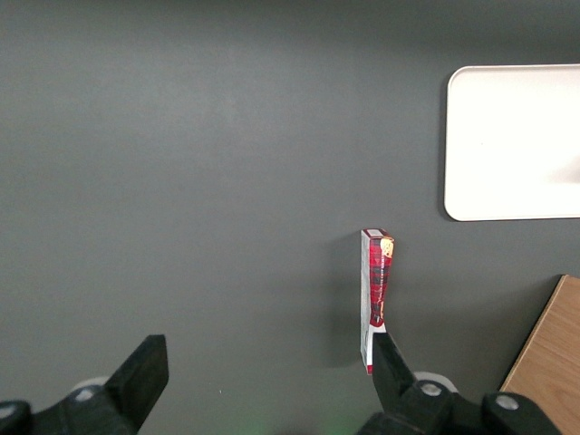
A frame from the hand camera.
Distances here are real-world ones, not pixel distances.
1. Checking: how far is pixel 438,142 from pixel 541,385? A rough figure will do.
0.47m
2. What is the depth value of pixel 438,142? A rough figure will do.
0.62m
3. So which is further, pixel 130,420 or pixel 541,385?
Pixel 541,385
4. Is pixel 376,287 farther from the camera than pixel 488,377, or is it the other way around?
Pixel 488,377
